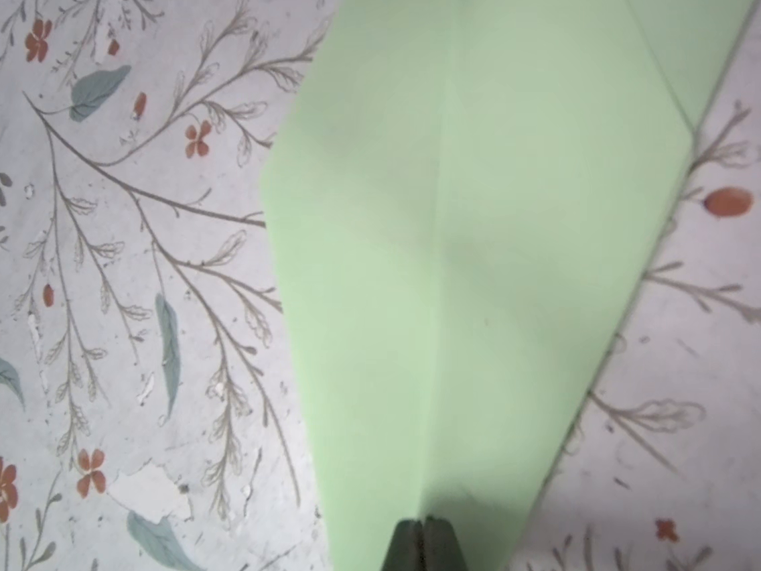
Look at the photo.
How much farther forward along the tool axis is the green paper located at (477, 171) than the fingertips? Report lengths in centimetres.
4.2 centimetres.
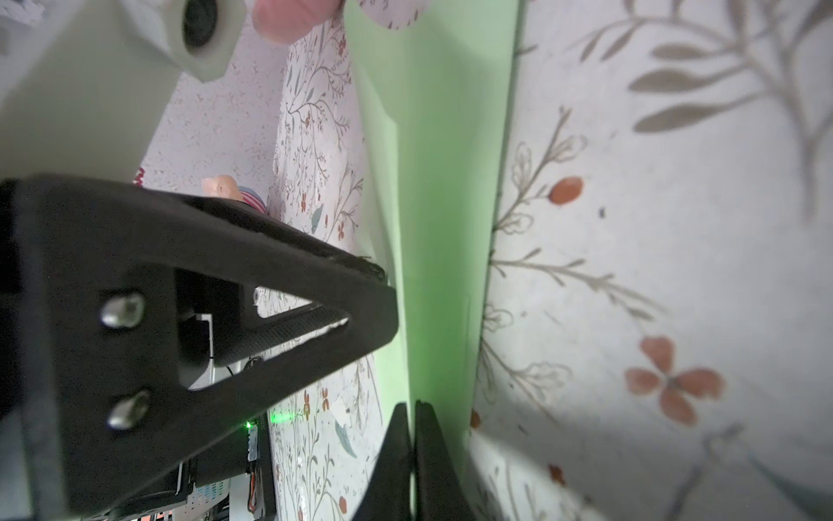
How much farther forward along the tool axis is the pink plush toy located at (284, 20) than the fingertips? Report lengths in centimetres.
18.7 centimetres.
